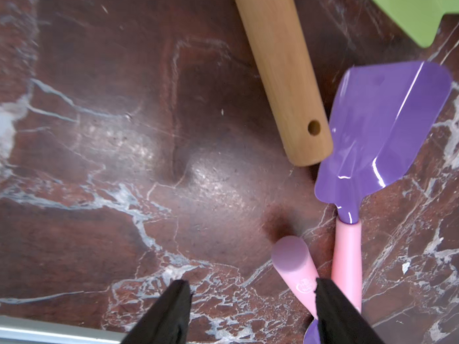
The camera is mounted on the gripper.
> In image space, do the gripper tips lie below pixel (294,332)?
Nope.
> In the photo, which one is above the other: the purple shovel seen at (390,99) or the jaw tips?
The purple shovel seen at (390,99).
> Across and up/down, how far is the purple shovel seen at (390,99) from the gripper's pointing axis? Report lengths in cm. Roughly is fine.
7 to the right; 6 up
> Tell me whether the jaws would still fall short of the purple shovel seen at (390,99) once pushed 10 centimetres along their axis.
Nope.
